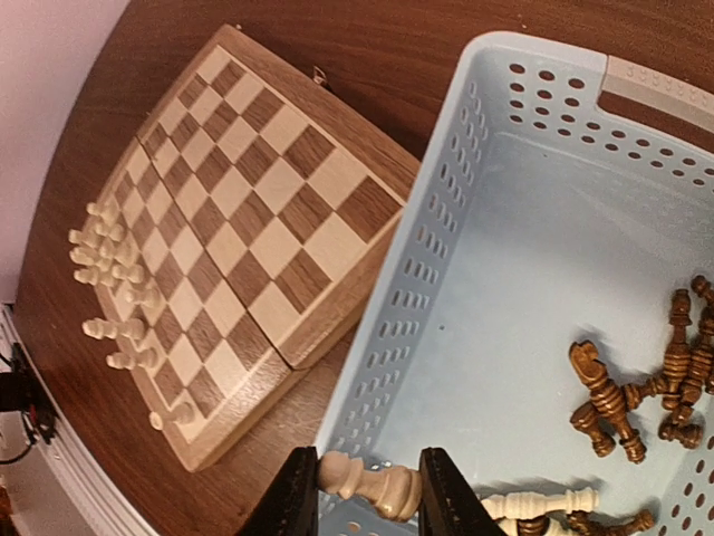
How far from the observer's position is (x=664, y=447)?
15.8 cm

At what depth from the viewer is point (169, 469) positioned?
291 millimetres

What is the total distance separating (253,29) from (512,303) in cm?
34.2

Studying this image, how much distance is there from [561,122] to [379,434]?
8.36 inches

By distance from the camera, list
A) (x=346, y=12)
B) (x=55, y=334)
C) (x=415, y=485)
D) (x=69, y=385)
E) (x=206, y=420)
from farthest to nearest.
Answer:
(x=55, y=334) > (x=69, y=385) > (x=346, y=12) > (x=206, y=420) > (x=415, y=485)

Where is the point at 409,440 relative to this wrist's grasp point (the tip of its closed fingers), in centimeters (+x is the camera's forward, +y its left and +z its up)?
(12.5, -2.8, -5.4)

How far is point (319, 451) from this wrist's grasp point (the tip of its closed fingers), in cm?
6.6

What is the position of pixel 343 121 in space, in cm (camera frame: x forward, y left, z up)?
(23.7, 1.3, 9.4)

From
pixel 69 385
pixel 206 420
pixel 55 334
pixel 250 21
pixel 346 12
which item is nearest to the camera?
pixel 206 420

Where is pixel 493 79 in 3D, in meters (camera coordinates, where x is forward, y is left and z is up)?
(0.167, -0.066, 0.093)

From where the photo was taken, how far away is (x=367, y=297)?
22.0 centimetres

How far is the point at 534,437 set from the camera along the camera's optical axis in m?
0.191

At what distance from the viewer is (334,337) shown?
0.230 metres

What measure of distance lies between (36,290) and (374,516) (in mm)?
577

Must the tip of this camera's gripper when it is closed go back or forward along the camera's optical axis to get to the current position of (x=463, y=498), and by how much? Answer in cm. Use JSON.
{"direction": "back", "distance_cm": 2.6}

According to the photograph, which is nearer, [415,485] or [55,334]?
[415,485]

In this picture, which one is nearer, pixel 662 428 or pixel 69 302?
pixel 662 428

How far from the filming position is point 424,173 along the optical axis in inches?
5.94

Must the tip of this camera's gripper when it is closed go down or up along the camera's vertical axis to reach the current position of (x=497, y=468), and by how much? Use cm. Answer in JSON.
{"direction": "down", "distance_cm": 6.7}

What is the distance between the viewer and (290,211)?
9.50 inches

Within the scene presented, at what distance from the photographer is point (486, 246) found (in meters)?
0.216

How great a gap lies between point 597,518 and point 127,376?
417 millimetres

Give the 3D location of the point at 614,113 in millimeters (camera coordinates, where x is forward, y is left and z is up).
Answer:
(194, -163, 98)

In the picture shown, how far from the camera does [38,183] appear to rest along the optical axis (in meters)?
0.471

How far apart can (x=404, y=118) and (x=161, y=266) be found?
222 mm

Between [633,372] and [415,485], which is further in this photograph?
[633,372]

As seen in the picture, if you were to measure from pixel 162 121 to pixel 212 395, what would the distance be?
253 millimetres
